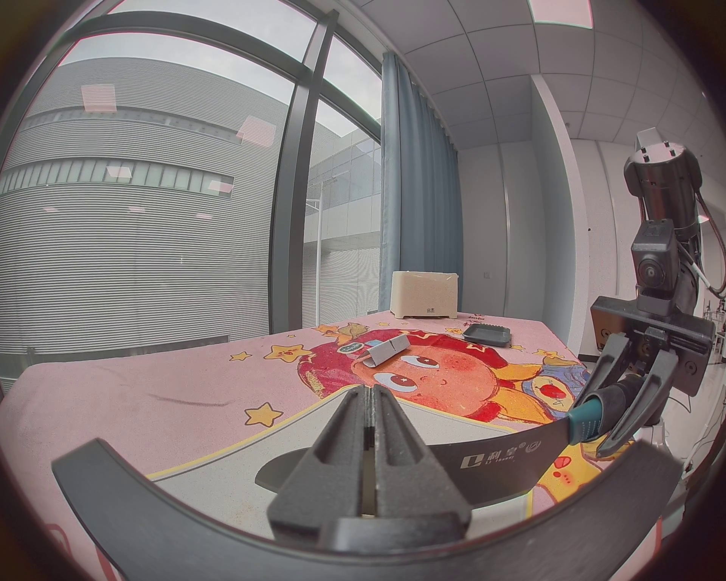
Depth reading at the spot at (344, 135) in centimeters? Format: JSON
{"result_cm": 107.3}
Depth reading at the spot at (423, 207) in centimeters? Format: JSON
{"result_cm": 118.2}
Depth reading at the spot at (202, 407) in centimeters? Format: JSON
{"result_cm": 14.9}
Depth reading at the spot at (334, 229) in centimeters? Format: JSON
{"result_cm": 108.2}
Depth reading at the spot at (332, 297) in centimeters? Format: JSON
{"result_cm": 110.6}
